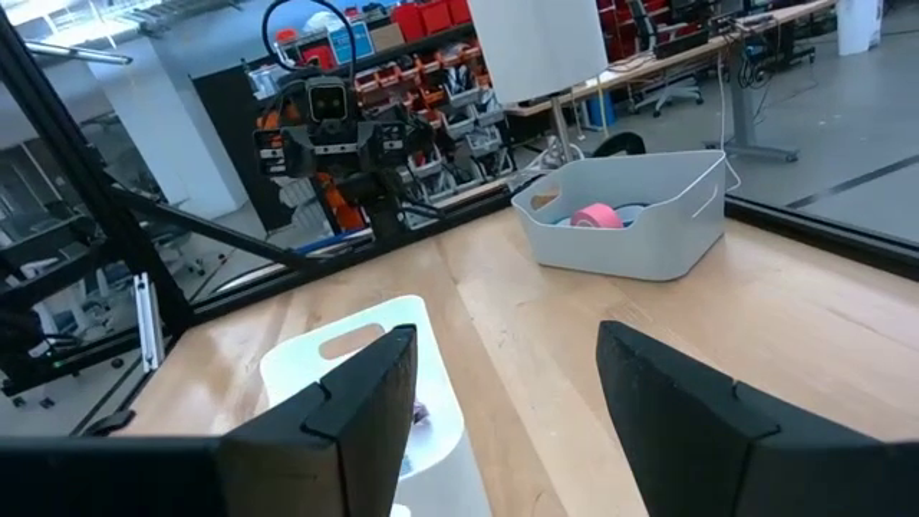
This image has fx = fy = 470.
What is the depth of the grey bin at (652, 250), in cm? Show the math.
True span ~ 19.8 cm
Edge pixels: (523, 227), (722, 212)
Span in pixels = sqrt((722 - 523)**2 + (227 - 212)**2) = 200 px
Distance = focal length * true span / span in pixels = 470 * 19.8 / 200 = 46.5 cm
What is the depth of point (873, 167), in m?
2.307
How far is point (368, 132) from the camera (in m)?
0.570
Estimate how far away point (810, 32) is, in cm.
426.4
